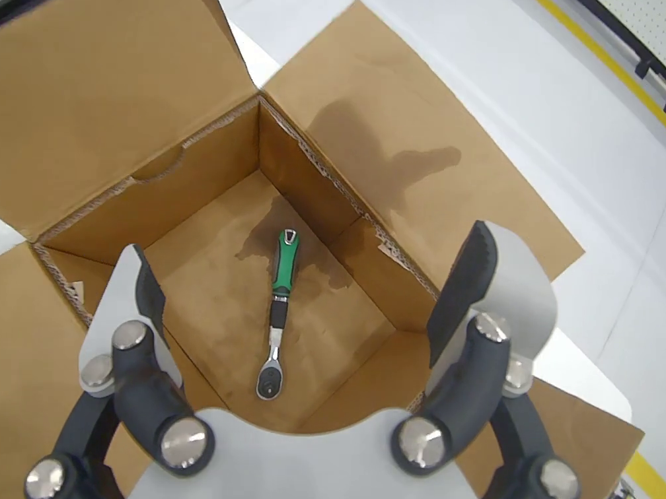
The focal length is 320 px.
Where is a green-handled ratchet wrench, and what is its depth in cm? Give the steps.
Position in the image: (277, 317)
Edge pixels: (267, 400), (292, 228)
Size in the image = sqrt((292 - 267)^2 + (400 - 228)^2) = 174 px
Actual size: about 19.5 cm
Distance = focal length * actual size / size in the image = 320 * 19.5 / 174 = 35.9 cm
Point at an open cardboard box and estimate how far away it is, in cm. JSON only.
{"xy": [71, 81], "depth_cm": 21.4}
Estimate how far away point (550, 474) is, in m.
0.062
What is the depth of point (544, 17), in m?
1.555
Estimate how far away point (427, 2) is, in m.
1.427
